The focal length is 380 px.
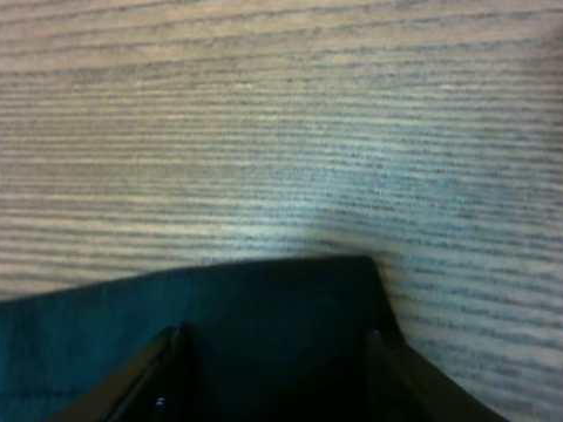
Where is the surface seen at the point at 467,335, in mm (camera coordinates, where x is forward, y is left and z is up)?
(101, -49, -33)

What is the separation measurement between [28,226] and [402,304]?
12.7 cm

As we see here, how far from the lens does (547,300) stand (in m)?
0.100

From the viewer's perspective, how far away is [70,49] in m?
0.144

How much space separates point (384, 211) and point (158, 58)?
0.096 m

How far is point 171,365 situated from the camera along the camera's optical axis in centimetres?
8.4

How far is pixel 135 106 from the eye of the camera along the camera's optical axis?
134 millimetres

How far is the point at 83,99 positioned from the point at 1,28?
5.6 centimetres

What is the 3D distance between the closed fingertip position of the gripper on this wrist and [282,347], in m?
0.007

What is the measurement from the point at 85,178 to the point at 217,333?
7.3cm

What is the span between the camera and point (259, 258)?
11.5 centimetres

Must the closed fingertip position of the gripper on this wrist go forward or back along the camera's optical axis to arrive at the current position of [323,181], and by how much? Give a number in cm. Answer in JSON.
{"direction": "forward", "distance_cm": 2.2}

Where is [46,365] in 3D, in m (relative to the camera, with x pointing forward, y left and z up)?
(0.115, 0.072, -0.047)

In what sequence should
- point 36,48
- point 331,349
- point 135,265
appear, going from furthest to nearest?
1. point 36,48
2. point 135,265
3. point 331,349

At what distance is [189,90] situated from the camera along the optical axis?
0.430 feet

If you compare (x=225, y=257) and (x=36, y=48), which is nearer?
(x=225, y=257)

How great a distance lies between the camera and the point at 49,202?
0.132 m

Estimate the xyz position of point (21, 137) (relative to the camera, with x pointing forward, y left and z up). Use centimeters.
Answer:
(13.9, 9.7, 2.7)

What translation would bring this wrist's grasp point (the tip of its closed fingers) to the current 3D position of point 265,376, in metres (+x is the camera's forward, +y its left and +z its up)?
(0.006, 0.002, -0.009)

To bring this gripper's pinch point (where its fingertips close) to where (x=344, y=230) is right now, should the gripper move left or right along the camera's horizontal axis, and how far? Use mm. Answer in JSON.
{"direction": "right", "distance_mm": 20}

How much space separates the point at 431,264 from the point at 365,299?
0.022 metres

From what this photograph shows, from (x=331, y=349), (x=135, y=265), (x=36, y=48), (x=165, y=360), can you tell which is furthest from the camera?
(x=36, y=48)

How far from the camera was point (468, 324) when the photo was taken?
0.102 meters

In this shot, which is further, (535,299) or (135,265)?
(135,265)

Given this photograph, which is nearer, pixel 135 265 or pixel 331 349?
pixel 331 349

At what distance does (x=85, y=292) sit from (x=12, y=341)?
0.096 ft

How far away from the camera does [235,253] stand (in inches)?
4.59
